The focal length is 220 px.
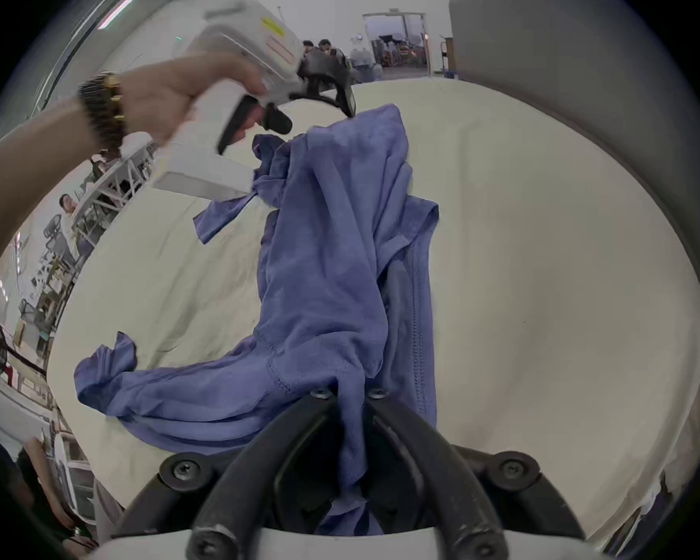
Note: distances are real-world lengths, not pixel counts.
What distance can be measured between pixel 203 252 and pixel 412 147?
0.32m

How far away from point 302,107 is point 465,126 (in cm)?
64.6

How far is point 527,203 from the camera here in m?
0.17

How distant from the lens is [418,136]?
0.987 feet

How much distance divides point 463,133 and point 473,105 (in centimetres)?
27.3

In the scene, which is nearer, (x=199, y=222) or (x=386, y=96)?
(x=199, y=222)

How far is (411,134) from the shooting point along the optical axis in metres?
0.31

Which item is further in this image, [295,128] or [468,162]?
[295,128]

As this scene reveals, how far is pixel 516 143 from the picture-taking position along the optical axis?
0.26m

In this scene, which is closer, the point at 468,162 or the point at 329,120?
the point at 468,162

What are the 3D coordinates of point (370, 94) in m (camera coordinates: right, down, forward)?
(0.075, -0.659, 0.610)

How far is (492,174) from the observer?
0.21 m

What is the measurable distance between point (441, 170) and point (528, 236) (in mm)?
130

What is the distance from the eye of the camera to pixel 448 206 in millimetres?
192

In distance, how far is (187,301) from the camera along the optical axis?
19.6 centimetres

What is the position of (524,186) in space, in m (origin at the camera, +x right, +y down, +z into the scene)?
(0.200, -0.108, 0.190)

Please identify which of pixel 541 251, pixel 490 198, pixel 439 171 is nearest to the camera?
pixel 541 251

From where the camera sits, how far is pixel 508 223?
165 millimetres

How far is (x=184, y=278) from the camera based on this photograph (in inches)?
8.62

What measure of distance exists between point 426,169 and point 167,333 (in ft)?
1.13

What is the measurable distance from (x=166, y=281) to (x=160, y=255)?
3.62 inches

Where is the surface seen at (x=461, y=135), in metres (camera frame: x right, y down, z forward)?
(0.184, -0.238, 0.288)

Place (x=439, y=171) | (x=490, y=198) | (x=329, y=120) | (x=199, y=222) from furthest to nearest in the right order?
1. (x=329, y=120)
2. (x=199, y=222)
3. (x=439, y=171)
4. (x=490, y=198)
